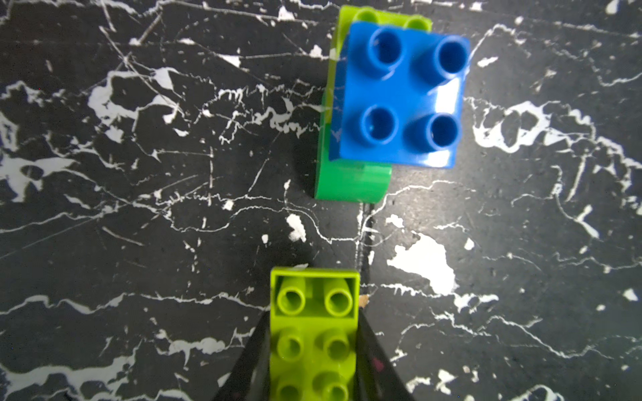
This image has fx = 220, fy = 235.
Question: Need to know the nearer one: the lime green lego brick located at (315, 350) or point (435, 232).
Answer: lime green lego brick located at (315, 350)

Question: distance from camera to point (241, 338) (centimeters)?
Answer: 11.6

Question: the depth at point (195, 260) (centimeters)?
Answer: 11.1

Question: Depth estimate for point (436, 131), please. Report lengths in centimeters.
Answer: 5.6

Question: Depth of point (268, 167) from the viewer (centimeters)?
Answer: 10.9

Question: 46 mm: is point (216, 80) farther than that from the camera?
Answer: Yes.

